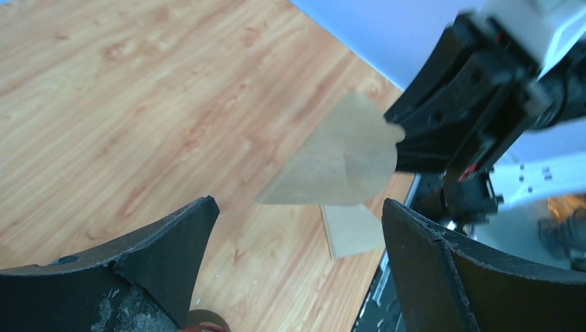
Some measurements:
[request] What's the depth of the surface at (225, 30) in this frame?
[reply] 56.9 centimeters
[request] Which of the surface at (311, 142) or the surface at (238, 303) is the shorter distance from the camera?
[reply] the surface at (311, 142)
[request] Does the surface at (474, 133) appear closer to the camera than the surface at (114, 87) in this picture? Yes or no?
[reply] yes
[request] Calculate the distance from the surface at (238, 303) to the surface at (501, 189).
[reply] 40.6 centimeters
[request] How far is the surface at (501, 189) from me, looking through this camera?
[reply] 42.9 centimeters
[request] From this vantage point, how far off is the surface at (247, 203)?
[reply] 45.8 centimeters
